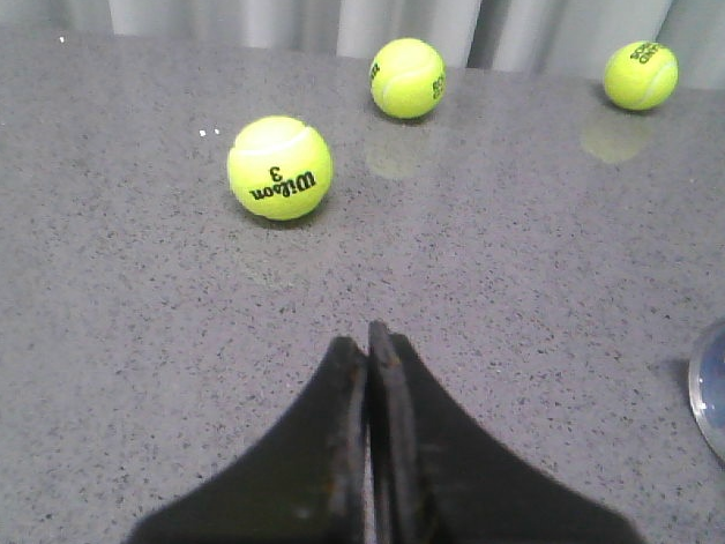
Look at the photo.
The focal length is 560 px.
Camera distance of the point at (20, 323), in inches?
12.2
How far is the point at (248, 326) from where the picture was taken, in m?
0.324
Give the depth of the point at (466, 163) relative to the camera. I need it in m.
0.473
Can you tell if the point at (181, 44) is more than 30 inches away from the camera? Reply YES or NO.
NO
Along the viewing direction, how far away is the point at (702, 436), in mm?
300
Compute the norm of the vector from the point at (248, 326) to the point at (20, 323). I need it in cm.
12.1
